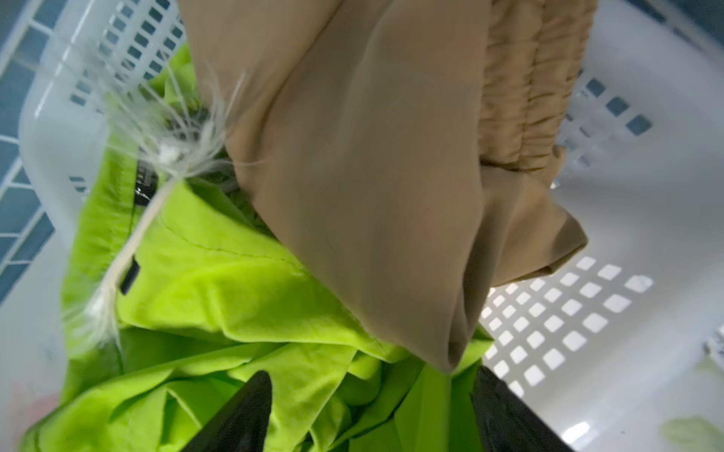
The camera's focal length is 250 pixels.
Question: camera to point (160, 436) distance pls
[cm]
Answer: 12.7 cm.

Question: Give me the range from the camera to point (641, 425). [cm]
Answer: 15.2 cm.

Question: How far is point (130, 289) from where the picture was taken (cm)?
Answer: 13.8 cm.

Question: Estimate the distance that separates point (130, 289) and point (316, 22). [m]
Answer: 0.158 m.

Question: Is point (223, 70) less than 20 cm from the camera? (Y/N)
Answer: Y.

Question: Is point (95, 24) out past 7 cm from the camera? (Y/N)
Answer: Y.

